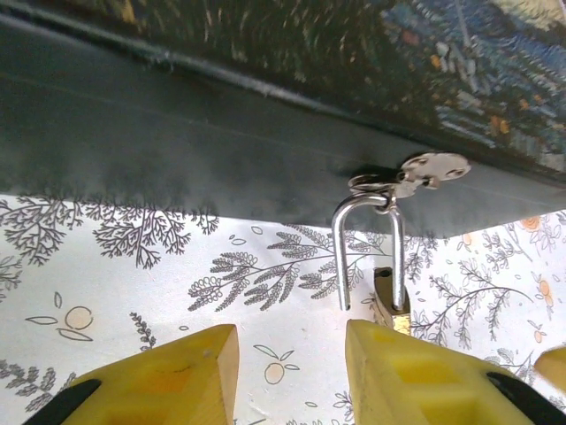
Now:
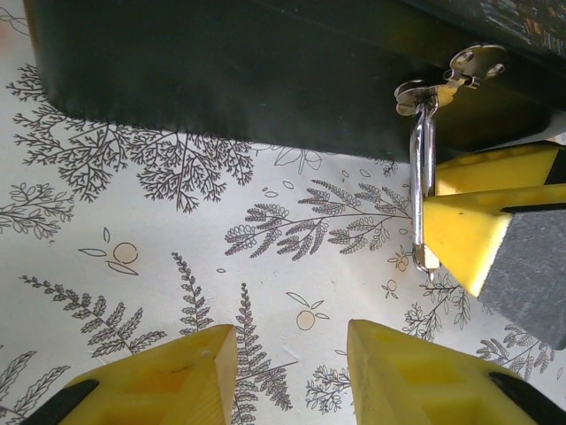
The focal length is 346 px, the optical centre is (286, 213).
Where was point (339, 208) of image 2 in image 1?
[310, 251]
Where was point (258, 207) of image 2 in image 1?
[224, 257]
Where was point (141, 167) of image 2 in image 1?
[98, 223]
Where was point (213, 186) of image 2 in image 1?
[176, 237]
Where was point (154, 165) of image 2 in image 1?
[112, 219]
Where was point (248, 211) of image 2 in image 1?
[214, 261]
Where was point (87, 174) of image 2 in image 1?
[38, 235]
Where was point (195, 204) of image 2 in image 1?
[157, 259]
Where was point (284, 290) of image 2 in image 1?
[251, 343]
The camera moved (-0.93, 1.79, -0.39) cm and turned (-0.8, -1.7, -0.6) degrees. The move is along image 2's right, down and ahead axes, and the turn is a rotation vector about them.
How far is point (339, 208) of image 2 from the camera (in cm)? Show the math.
Match in image 1: (310, 251)
Lens distortion: small
Corrected for the turn = (310, 251) rotated by (0.8, 1.7, 0.6) degrees = (320, 247)
Shift in y = 247 - 208 = 39 px
Pixels from centre = 247 - 213 = 34 px
Depth = (focal length × move down - pixels from centre × move ahead) / shift = (346 × 1.79 - 34 × (-0.39)) / 39 = (619.34 - (-13.26)) / 39 = 632.6 / 39 = 16.2 cm
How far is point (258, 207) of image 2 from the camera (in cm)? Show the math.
Match in image 1: (224, 257)
Lens distortion: small
Corrected for the turn = (224, 257) rotated by (0.8, 1.7, 0.6) degrees = (234, 251)
Shift in y = 251 - 207 = 44 px
Pixels from centre = 251 - 213 = 38 px
Depth = (focal length × move down - pixels from centre × move ahead) / shift = (346 × 1.79 - 38 × (-0.39)) / 44 = (619.34 - (-14.82)) / 44 = 634.16 / 44 = 14.4 cm
